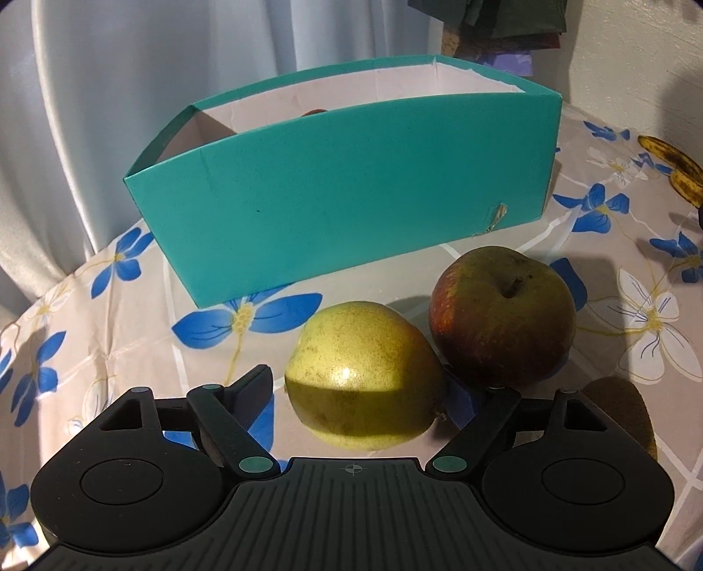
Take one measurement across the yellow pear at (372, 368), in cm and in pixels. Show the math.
Actual span ≈ 5.4 cm
Edges: (340, 447), (396, 311)
Apparent span = √((396 - 340)² + (447 - 311)²) = 147 px
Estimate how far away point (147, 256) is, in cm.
28.0
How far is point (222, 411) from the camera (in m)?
0.081
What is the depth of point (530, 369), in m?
0.115
